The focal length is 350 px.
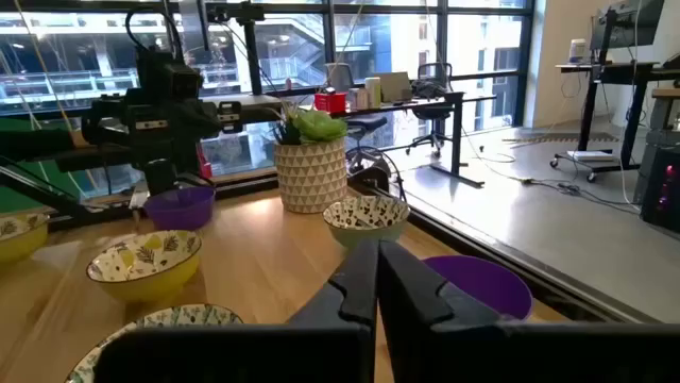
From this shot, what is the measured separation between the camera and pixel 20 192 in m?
0.590

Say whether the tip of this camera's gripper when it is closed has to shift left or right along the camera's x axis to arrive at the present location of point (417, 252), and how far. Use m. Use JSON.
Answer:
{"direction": "right", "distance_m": 0.088}

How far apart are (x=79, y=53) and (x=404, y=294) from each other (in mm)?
3764

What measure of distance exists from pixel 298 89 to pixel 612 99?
11.815ft

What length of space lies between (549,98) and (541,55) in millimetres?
611

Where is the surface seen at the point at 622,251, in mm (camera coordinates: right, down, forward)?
(1634, 346, 2013)

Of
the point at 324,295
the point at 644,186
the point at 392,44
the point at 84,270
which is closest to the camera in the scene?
the point at 324,295

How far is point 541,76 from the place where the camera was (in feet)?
15.840

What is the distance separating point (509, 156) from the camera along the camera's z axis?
3915 millimetres

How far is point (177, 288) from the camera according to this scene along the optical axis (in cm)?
40.5

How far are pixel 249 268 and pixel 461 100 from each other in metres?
3.071

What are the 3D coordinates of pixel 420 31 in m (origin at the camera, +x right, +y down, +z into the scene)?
(0.902, -1.965, 4.163)

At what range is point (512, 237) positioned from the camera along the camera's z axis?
228.3cm

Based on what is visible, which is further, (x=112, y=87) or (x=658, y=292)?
(x=112, y=87)

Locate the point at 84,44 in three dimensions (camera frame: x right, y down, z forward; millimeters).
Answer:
(-2196, -1248, 2848)

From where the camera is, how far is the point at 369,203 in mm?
542

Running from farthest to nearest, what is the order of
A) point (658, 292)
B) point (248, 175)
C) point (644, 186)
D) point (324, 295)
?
point (644, 186) → point (658, 292) → point (248, 175) → point (324, 295)

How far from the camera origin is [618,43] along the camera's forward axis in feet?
9.311

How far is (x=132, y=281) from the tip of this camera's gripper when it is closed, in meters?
0.356

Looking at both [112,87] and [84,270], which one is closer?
[84,270]

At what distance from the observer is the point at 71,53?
282.5 centimetres

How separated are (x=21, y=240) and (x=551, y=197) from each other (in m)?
3.189

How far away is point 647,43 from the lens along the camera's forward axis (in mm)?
2750

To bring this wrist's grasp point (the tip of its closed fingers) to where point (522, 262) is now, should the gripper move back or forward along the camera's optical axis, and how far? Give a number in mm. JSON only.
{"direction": "forward", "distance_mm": 308}

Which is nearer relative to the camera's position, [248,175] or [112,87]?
[248,175]

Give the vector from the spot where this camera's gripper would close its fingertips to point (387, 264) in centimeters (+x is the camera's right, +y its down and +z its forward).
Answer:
(0.0, -0.1, -2.4)

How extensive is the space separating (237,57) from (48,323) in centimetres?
331.7
